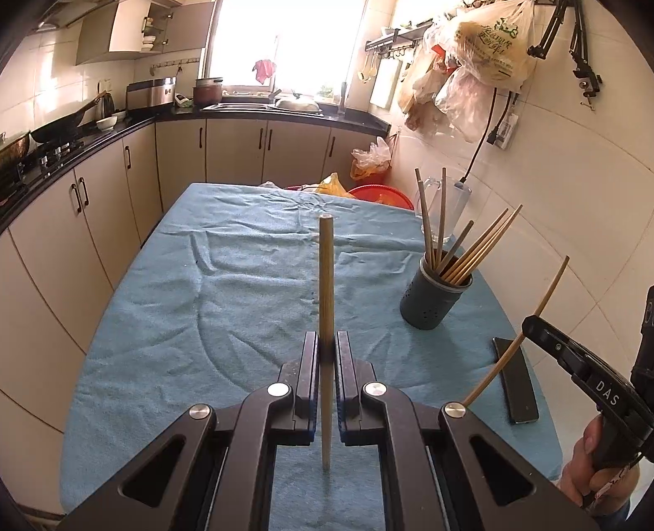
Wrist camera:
Q1. I'd like the distance from the camera to the wooden chopstick located at column 326, row 279. (Unit: meters) Answer in JSON.
A1. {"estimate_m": 0.104}

Q2. I'd like the distance from the camera to the dark grey utensil holder located at column 433, row 300. (Unit: meters) Answer in JSON.
A2. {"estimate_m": 0.325}

Q3. I'd like the distance from the camera to the blue tablecloth located at column 204, row 295. (Unit: meters) Answer in JSON.
A3. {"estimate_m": 0.325}

Q4. I'd like the distance from the camera to the surface at column 196, row 358. (Unit: meters) Answer in JSON.
A4. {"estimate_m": 0.254}

Q5. I'd like the distance from the camera to the black phone located at column 516, row 379. (Unit: meters) Answer in JSON.
A5. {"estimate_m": 0.298}

Q6. I'd like the distance from the camera to the surface at column 190, row 164. (Unit: meters) Answer in JSON.
A6. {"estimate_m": 1.341}

Q7. How far is the surface at column 177, row 378 from me, looking through this camera (meters)? Answer in JSON.
A7. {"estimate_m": 0.229}

Q8. What's the camera depth reading for the surface at column 466, row 385 (meters)? Answer in JSON.
A8. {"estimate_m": 0.294}

